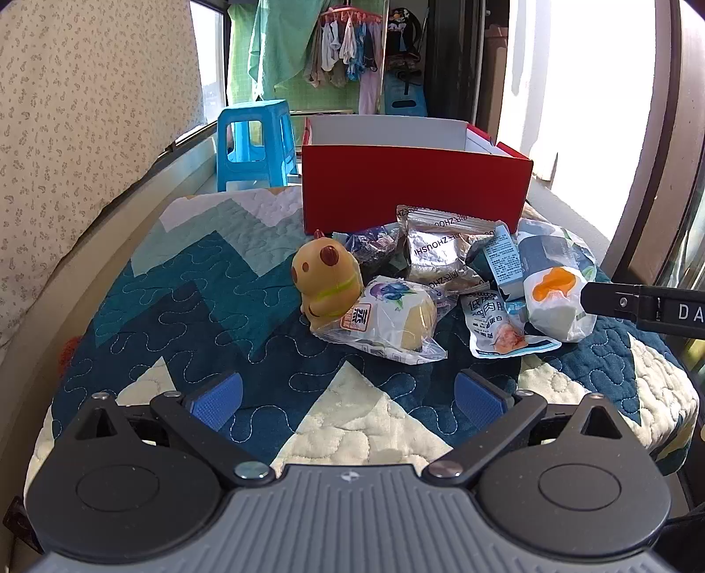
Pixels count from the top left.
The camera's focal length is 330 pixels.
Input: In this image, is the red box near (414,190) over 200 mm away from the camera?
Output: yes
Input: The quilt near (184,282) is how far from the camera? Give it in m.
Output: 0.309 m
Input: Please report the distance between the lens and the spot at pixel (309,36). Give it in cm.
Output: 141.8 cm
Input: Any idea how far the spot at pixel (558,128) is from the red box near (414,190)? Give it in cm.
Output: 77.7 cm
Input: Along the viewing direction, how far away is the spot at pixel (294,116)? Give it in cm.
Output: 181.2 cm
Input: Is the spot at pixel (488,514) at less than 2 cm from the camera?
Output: no
